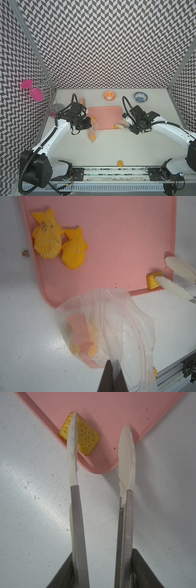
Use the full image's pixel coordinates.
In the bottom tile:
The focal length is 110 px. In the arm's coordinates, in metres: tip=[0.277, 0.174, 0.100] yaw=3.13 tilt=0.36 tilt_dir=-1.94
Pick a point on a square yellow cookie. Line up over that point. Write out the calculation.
Square yellow cookie: pixel (88, 438)
Going straight down, the gripper lands at: (91, 519)
Gap right in the picture ~ -0.006 m
Gap up in the picture ~ 0.113 m
Picture right, in the arm's axes = (cos(yaw), sin(yaw)) = (cos(3.13), sin(3.13)) = (-1.000, 0.012)
Picture up, in the arm's axes = (-sin(yaw), cos(yaw)) = (-0.012, -1.000)
Move = gap right * picture right + gap up * picture up = -0.006 * (-1.000, 0.012) + 0.113 * (-0.012, -1.000) = (0.005, -0.113) m
Target = tip + move = (0.277, 0.174) + (0.005, -0.113) = (0.282, 0.061) m
Length of the move = sqrt(0.005**2 + (-0.113)**2) = 0.113 m
Lined up before moving (within 0.02 m)? 0.113 >= 0.02, so no
